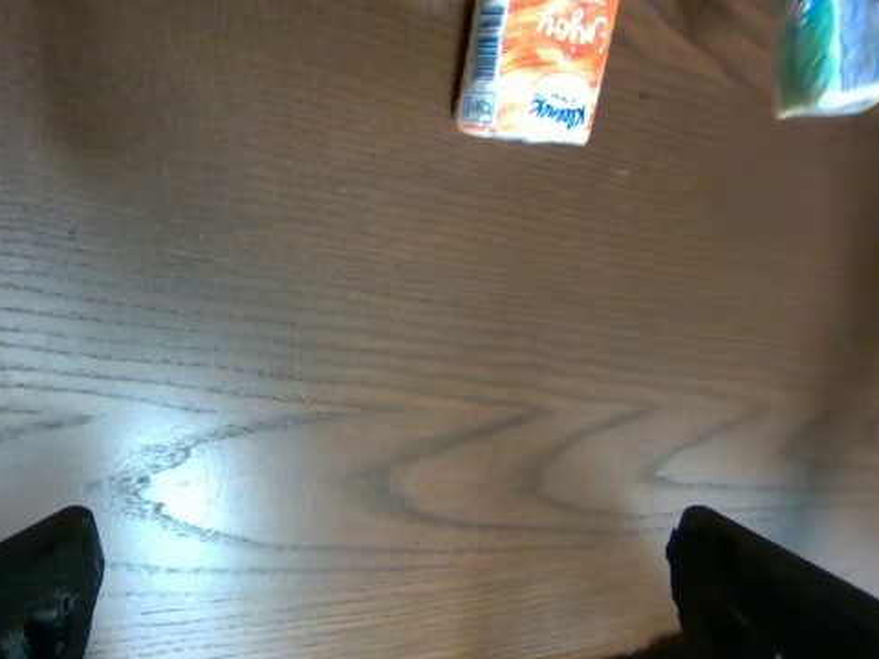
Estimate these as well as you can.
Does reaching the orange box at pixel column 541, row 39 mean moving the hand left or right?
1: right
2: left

1

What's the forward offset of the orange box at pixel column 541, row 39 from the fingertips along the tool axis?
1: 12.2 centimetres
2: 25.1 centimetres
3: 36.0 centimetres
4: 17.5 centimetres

4

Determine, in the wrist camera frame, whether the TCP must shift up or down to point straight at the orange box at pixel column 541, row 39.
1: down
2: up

2

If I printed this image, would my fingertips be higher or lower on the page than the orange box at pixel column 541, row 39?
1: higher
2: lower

2

